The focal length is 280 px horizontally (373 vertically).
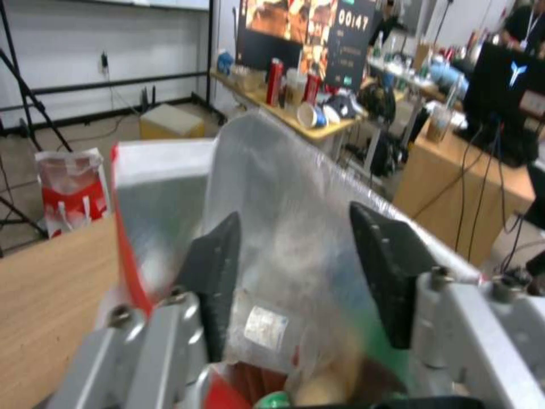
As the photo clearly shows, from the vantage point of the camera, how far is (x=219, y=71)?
1400 mm

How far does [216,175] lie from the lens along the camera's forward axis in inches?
12.67

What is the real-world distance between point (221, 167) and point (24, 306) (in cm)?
40.0

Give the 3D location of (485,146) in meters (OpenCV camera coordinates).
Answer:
(1.020, -0.212, 1.306)

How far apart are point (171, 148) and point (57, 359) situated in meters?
0.324

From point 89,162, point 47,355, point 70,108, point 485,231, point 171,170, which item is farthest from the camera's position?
point 70,108

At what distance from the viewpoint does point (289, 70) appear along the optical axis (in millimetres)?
1171

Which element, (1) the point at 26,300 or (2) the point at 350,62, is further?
(2) the point at 350,62

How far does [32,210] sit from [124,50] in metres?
1.284

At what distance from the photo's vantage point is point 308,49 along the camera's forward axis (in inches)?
48.23

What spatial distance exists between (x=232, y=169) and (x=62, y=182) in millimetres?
1623

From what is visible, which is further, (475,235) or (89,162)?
(89,162)

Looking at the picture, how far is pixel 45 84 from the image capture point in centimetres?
206.1

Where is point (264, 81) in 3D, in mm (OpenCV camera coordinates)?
(-37, -443, 1309)

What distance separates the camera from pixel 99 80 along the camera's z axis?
2.312 meters

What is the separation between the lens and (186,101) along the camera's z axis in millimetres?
3007

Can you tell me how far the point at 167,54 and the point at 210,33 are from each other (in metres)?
0.445

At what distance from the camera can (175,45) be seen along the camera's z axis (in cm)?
268.0

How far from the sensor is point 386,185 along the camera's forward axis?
275.1cm

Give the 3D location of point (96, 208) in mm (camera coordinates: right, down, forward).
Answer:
(-988, 10, 1544)

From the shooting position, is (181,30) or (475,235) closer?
(475,235)

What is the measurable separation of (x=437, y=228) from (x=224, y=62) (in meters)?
1.187

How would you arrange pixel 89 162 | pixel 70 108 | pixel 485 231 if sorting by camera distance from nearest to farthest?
pixel 485 231 → pixel 89 162 → pixel 70 108
